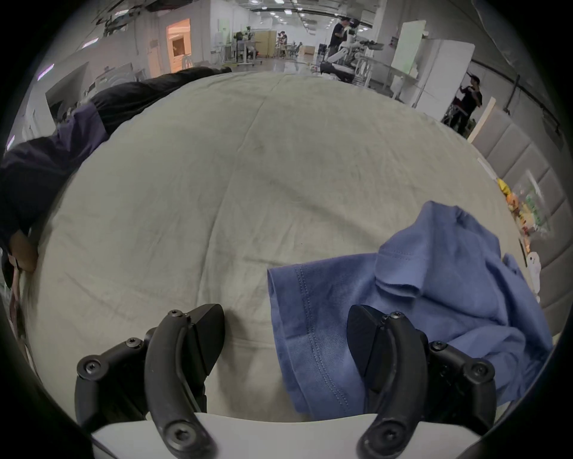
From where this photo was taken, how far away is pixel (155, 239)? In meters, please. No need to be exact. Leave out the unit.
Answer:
0.12
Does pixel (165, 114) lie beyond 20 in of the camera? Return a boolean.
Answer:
False
